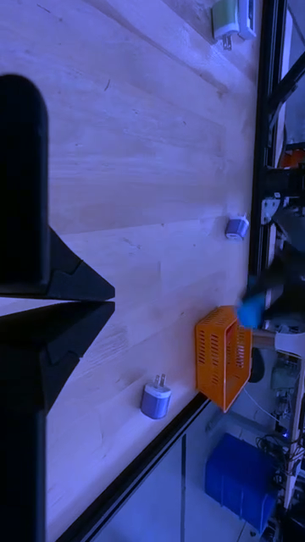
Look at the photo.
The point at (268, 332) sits 21 inches from the camera.
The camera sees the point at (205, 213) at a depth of 17 inches.
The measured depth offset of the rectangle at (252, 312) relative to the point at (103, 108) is 4 inches.
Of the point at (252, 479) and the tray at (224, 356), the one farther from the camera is the point at (252, 479).
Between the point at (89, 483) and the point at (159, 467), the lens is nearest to the point at (89, 483).
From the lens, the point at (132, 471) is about 13 inches away.
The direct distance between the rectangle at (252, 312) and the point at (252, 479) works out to 113 inches.
